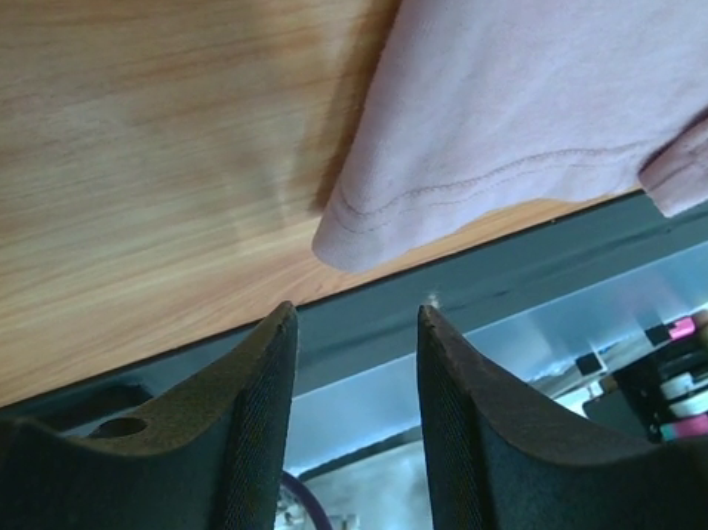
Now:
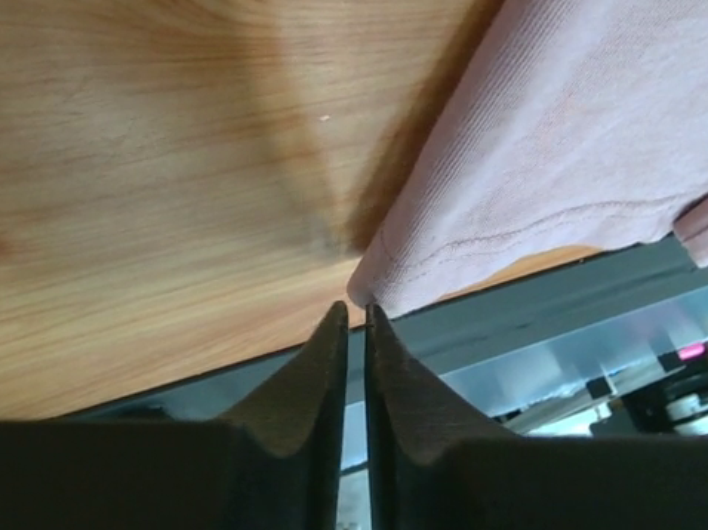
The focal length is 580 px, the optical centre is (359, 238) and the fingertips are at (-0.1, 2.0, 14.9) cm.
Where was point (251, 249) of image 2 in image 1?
[210, 205]
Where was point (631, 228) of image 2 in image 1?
[595, 179]
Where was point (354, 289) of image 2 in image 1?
[318, 246]
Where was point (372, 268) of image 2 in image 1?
[332, 221]
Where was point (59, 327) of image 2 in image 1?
[23, 293]
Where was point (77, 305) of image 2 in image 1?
[40, 268]
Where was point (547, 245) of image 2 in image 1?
[511, 197]
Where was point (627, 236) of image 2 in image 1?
[591, 187]
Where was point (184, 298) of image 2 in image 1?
[148, 260]
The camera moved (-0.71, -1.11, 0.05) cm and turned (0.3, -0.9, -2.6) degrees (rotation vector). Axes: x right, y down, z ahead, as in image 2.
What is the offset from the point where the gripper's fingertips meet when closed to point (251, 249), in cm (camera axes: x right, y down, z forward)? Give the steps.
Match in image 1: (210, 205)
Lens distortion: small
Corrected for the turn = (210, 205) rotated by (-0.3, 0.9, 2.6) degrees = (221, 202)
Disparity in y = 202 - 249 = -47 px
Pixels from centre = 202 - 238 = -36 px
Depth = (focal length · move down - pixels from centre · move ahead) / disparity = (580 · (-1.11) - (-36) · 0.05) / (-47) = (-643.8 - (-1.8)) / (-47) = -642 / (-47) = 13.7 cm
Right of the camera = (x - centre x) · depth / focal length = (251 - 359) · 13.7 / 580 = -2.6 cm
Down from the camera = (y - centre y) · depth / focal length = (249 - 238) · 13.7 / 580 = 0.3 cm
Offset = (right, down, depth) - fingertips = (-2.6, 0.3, 13.7) - (-0.1, 2.0, 14.9) = (-2.5, -1.7, -1.2) cm
Would the fingertips close on that exact spot? no
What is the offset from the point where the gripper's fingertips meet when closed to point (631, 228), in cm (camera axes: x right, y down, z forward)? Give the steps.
Match in image 1: (595, 179)
Lens distortion: small
Corrected for the turn = (595, 179) rotated by (-0.3, 0.9, 2.6) degrees = (608, 193)
Disparity in y = 193 - 228 = -35 px
Pixels from centre = 193 - 238 = -45 px
Depth = (focal length · move down - pixels from centre · move ahead) / disparity = (580 · (-1.11) - (-45) · 0.05) / (-35) = (-643.8 - (-2.25)) / (-35) = -641.55 / (-35) = 18.3 cm
Right of the camera = (x - centre x) · depth / focal length = (631 - 359) · 18.3 / 580 = 8.6 cm
Down from the camera = (y - centre y) · depth / focal length = (228 - 238) · 18.3 / 580 = -0.3 cm
Offset = (right, down, depth) - fingertips = (8.6, -0.3, 18.3) - (-0.1, 2.0, 14.9) = (8.7, -2.3, 3.4) cm
Would the fingertips close on that exact spot? no
